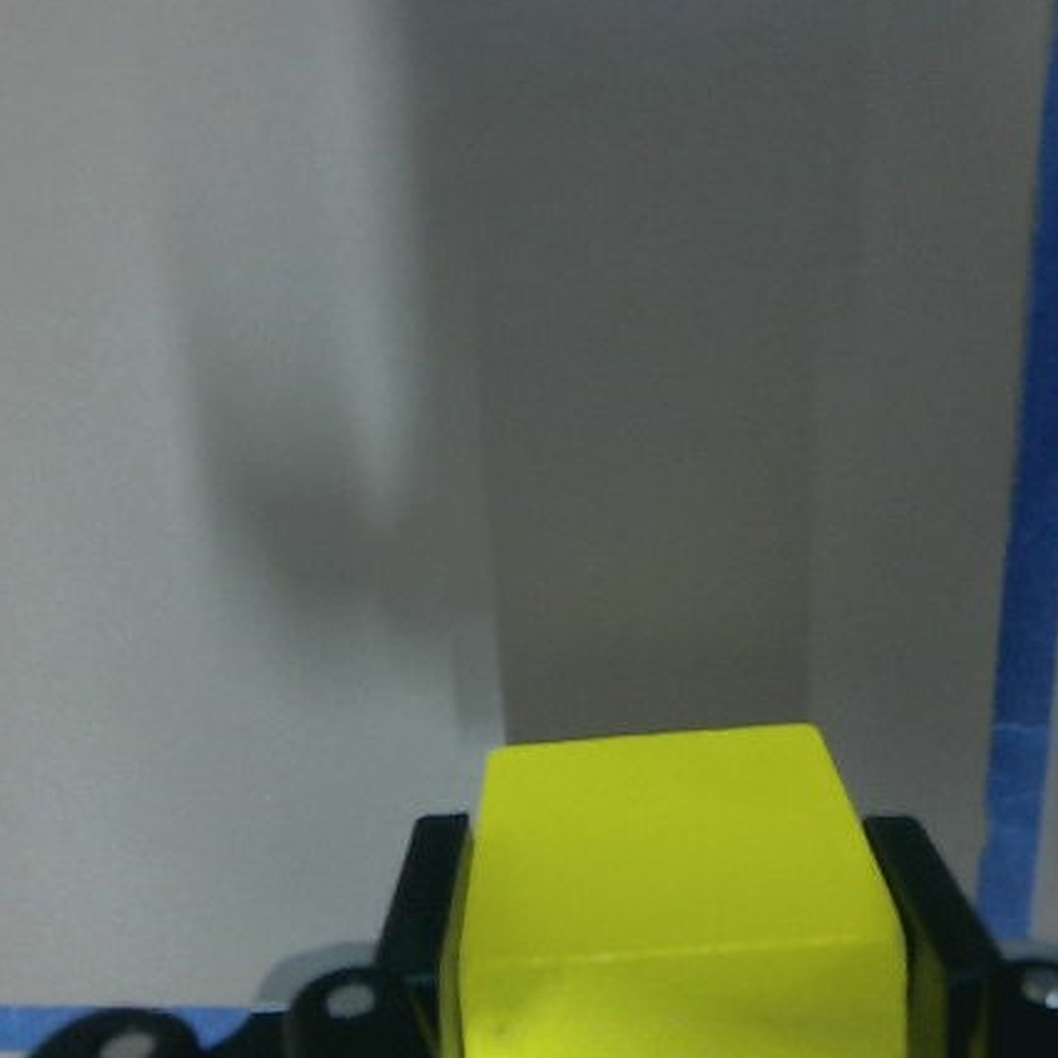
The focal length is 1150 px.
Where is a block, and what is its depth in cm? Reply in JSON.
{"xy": [676, 897], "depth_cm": 13.6}
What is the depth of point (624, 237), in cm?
17.3
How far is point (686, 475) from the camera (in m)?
0.182
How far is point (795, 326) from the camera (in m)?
0.176
